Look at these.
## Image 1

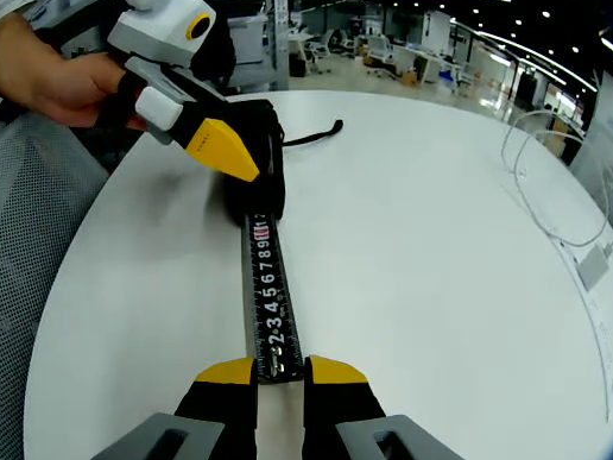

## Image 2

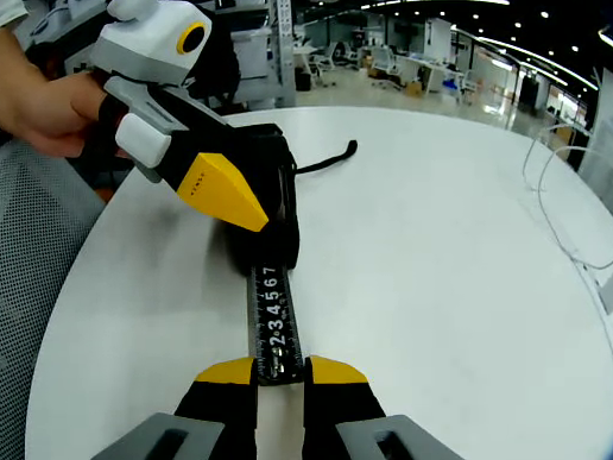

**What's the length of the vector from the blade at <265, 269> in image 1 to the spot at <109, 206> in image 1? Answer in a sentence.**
The actual distance between the blade at <265, 269> in image 1 and the spot at <109, 206> in image 1 is close to 0.21 m.

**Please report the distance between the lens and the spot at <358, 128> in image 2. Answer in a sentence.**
From the lens, the spot at <358, 128> in image 2 is about 0.37 m away.

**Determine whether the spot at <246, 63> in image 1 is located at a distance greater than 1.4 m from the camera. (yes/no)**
No

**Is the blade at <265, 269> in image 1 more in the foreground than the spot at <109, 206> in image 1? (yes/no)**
Yes

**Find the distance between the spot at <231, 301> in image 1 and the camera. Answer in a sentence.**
The spot at <231, 301> in image 1 has a depth from the camera of 0.16 m.

